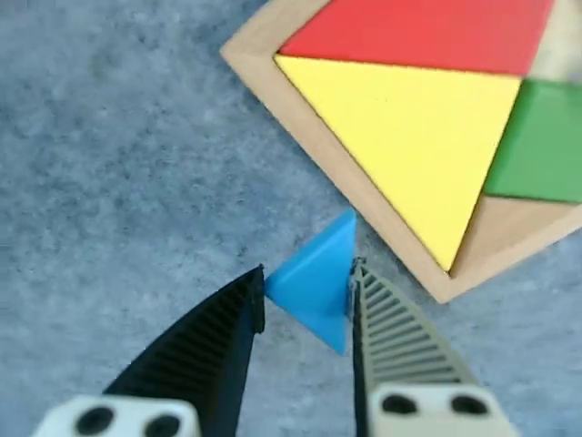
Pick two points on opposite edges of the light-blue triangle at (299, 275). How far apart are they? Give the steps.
True size ~ 2.4 cm
Endpoints: (272, 273), (348, 281)
Apparent size = sqrt((348 - 272)**2 + (281 - 273)**2) = 76 px
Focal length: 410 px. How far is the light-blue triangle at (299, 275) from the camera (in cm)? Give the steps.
Depth = focal length * true size / apparent size = 410 * 2.4 / 76 = 12.9 cm
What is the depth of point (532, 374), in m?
0.194
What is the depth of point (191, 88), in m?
0.121
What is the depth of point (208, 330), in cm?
10.0
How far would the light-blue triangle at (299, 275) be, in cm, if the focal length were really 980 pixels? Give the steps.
Depth = focal length * true size / apparent size = 980 * 2.4 / 76 = 30.9 cm
